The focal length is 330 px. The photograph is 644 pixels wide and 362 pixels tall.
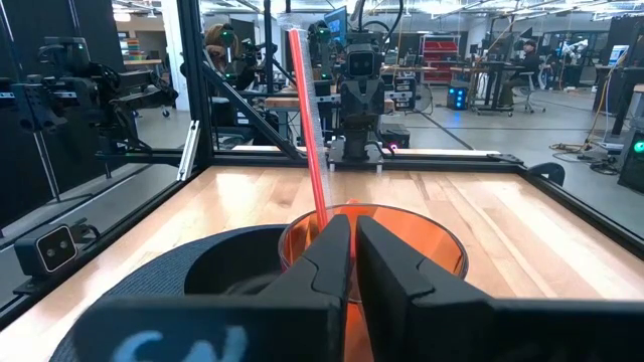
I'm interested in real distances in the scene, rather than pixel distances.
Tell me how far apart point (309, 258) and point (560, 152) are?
4.607 metres

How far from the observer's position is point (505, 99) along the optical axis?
16.268 ft

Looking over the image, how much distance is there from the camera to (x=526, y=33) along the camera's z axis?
4.703m

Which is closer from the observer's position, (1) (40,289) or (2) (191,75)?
(1) (40,289)

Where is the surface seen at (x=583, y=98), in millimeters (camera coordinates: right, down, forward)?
(3815, -1239, 4726)

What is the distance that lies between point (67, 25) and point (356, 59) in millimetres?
2865

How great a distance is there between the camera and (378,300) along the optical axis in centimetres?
7.9

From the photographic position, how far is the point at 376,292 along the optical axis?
8.1 cm

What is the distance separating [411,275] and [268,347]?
1.57 inches

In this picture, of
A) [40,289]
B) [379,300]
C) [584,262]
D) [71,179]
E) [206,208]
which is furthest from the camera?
[71,179]

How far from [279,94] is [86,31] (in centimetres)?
178.4

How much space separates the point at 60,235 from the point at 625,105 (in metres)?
5.110

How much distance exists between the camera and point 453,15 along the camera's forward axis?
4684 mm

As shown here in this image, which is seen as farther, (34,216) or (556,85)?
(556,85)

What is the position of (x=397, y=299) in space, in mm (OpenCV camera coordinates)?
(15, 24, 66)

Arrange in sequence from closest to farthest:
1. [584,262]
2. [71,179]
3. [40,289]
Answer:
[40,289] < [584,262] < [71,179]

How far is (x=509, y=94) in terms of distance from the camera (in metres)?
4.925

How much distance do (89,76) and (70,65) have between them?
0.104ft

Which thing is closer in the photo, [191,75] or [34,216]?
[191,75]

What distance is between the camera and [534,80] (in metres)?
4.959

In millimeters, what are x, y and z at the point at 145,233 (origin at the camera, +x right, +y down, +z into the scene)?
(-252, 73, 465)

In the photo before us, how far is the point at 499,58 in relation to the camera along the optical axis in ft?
15.886

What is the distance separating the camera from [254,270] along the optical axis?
373 mm
